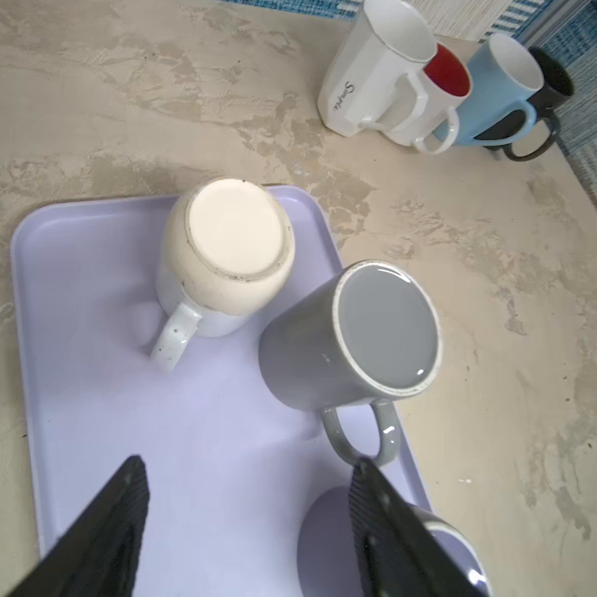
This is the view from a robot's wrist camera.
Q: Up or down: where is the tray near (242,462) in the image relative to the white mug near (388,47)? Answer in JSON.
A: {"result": "down"}
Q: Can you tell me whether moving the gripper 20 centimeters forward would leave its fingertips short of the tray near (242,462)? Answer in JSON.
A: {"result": false}
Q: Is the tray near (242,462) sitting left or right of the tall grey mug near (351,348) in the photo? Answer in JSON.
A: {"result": "left"}
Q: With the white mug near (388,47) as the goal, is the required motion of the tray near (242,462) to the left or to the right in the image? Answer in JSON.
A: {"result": "right"}
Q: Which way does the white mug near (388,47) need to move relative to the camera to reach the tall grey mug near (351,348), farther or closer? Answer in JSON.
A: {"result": "closer"}
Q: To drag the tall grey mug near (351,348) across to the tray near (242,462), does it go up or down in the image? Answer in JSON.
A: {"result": "down"}
